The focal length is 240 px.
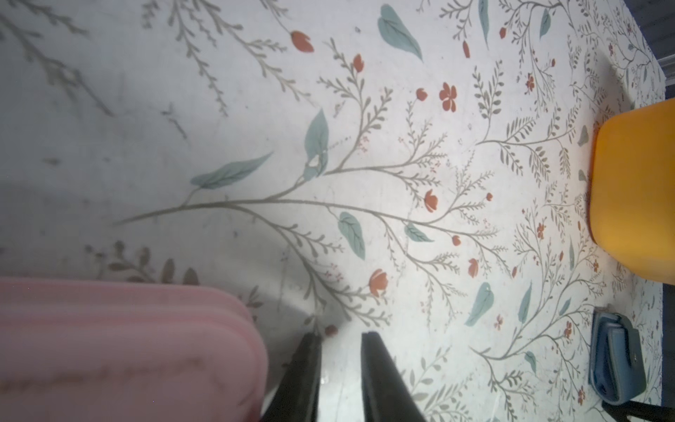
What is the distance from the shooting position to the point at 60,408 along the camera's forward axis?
2.37 inches

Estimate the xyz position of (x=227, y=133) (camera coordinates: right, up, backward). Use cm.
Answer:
(-3.9, 2.5, -8.3)

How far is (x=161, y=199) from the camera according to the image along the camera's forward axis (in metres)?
0.074

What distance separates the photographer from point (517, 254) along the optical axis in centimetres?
17.6

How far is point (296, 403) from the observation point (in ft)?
0.201

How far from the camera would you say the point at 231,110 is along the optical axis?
8.4cm

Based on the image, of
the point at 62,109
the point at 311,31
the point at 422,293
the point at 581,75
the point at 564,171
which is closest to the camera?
the point at 62,109

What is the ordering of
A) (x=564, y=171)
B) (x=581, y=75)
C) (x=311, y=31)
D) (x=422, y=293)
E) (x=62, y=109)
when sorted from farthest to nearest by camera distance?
(x=581, y=75) > (x=564, y=171) > (x=422, y=293) > (x=311, y=31) > (x=62, y=109)

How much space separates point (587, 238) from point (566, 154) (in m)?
0.092

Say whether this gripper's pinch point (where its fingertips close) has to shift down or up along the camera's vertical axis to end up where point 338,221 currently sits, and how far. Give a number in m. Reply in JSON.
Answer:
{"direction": "up", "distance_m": 0.046}

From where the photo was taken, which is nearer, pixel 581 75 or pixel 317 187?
pixel 317 187

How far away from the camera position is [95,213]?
0.218 feet

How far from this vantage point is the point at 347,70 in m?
0.107

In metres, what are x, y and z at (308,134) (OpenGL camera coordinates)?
(-0.012, 0.029, -0.098)

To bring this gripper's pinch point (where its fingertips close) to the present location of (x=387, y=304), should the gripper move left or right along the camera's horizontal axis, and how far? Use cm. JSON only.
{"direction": "right", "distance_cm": 2.5}

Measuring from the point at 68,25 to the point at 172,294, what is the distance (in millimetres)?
75

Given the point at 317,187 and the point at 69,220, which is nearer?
the point at 69,220

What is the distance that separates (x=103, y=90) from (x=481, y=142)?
0.607ft

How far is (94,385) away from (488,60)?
9.45 inches

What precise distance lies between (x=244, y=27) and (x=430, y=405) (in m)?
0.189

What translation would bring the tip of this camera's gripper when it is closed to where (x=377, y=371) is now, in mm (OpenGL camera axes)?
(12, 5, 23)

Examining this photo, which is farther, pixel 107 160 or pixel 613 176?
pixel 613 176

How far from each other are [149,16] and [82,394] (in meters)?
0.102

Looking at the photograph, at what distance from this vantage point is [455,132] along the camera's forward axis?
14.4cm

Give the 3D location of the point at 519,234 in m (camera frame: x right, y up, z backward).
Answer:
(0.138, -0.016, -0.178)

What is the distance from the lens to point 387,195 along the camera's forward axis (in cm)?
11.7

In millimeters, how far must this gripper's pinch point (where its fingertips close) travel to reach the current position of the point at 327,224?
45
